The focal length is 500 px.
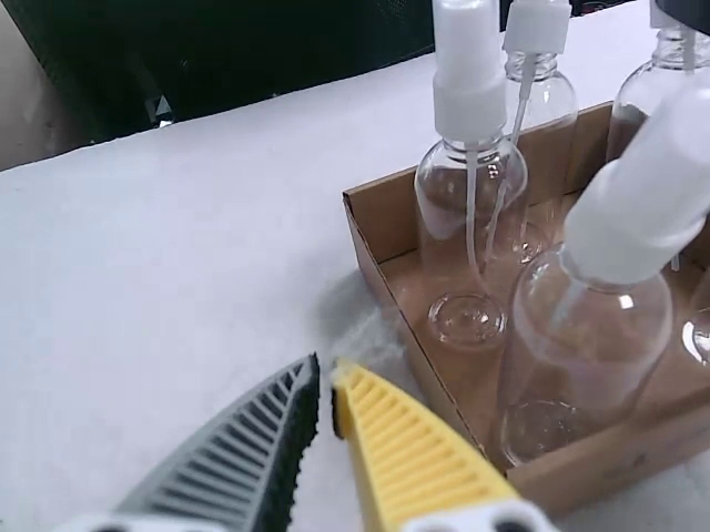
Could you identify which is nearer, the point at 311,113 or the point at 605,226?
the point at 605,226

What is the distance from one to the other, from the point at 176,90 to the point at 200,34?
95 millimetres

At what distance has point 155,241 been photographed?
308 millimetres

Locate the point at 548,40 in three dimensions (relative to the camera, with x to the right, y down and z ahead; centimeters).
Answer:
(7.0, -8.3, 18.3)

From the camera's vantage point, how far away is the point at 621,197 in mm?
100

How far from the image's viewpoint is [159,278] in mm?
285

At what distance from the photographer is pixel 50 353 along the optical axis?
0.865 feet

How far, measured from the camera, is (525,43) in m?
0.187

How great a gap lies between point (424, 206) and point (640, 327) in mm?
85

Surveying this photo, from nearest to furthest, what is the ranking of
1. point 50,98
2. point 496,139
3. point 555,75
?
point 496,139 < point 555,75 < point 50,98

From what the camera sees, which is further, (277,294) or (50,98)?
(50,98)

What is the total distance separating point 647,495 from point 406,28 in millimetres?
551

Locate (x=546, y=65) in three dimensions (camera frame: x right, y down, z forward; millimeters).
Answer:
(73, -78, 194)

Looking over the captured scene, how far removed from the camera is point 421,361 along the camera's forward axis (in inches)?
7.05

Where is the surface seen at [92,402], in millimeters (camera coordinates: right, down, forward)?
(-125, 64, 238)

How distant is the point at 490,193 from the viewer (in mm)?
171

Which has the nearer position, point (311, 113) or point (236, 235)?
point (236, 235)

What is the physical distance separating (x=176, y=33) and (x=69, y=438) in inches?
19.48

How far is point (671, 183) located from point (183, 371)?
21.4cm

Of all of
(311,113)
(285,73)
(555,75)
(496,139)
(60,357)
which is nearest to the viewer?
(496,139)

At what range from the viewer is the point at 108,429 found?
226 millimetres

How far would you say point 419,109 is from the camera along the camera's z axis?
351 millimetres

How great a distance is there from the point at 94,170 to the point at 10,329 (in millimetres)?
143
